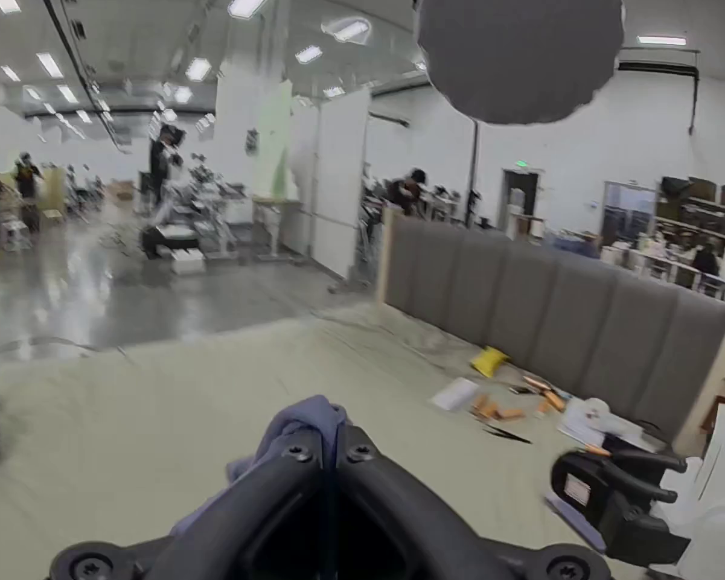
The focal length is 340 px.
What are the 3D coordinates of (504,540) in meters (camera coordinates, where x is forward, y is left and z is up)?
(0.408, -0.227, -0.383)

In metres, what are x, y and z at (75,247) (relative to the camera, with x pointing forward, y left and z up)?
(3.599, 3.958, 0.576)

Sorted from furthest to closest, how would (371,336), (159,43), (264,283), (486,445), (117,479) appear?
(159,43) > (264,283) > (371,336) > (486,445) > (117,479)

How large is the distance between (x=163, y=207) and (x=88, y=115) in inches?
176.18

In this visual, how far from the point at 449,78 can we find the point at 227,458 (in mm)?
1320

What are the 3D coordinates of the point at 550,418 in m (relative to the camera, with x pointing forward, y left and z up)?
(0.708, -0.453, -0.306)

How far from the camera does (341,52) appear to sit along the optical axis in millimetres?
6599

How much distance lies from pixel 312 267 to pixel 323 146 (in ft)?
4.220

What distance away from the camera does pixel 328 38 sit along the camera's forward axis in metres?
6.093

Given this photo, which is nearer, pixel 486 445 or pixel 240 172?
pixel 486 445

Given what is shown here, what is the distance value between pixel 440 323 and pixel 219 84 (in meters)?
5.738

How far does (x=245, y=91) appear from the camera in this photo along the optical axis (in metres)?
4.998

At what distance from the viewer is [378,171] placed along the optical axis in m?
8.636

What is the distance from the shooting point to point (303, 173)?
3723 mm

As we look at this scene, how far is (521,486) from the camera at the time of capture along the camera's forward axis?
517 mm

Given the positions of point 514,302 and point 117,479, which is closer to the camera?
point 117,479

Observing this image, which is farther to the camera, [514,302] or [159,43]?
[159,43]

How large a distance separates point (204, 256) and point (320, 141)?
1794 mm

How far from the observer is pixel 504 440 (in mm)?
639

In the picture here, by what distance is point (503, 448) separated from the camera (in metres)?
0.615

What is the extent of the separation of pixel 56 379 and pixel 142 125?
721.6 cm

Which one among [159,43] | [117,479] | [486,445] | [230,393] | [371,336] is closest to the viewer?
[117,479]

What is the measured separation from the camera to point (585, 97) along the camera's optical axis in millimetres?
1059
